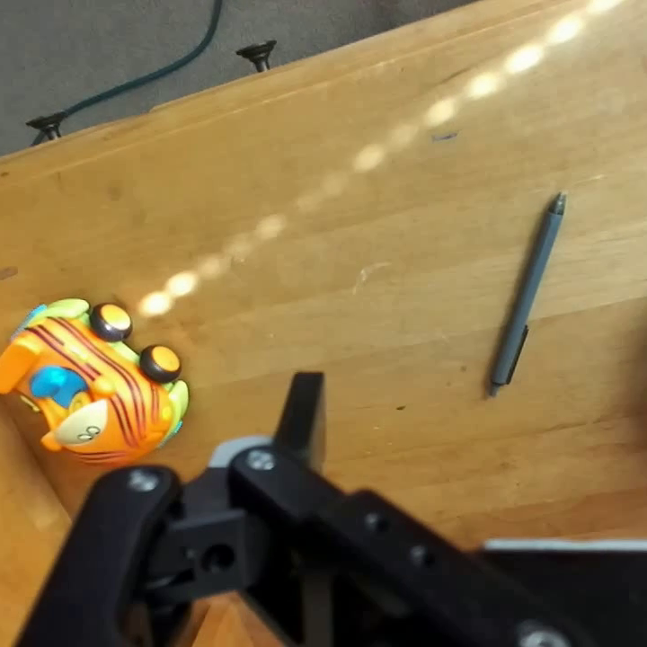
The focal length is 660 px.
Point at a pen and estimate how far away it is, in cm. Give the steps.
Location: (516, 331)
Edge pixels: (494, 395), (562, 193)
Size in the image = √((562 − 494)² + (395 − 193)²) = 213 px
Actual size ≈ 14.2 cm
Distance from the camera = focal length × actual size ÷ size in the image = 660 × 14.2 ÷ 213 = 44.0 cm
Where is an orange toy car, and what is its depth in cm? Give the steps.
Location: (108, 394)
Edge pixels: (21, 324), (162, 444)
Size in the image = √((162 − 21)² + (444 − 324)²) = 185 px
Actual size ≈ 11.9 cm
Distance from the camera = focal length × actual size ÷ size in the image = 660 × 11.9 ÷ 185 = 42.5 cm
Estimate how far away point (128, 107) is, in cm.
115.6
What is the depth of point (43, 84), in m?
1.162
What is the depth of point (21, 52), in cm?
114.7
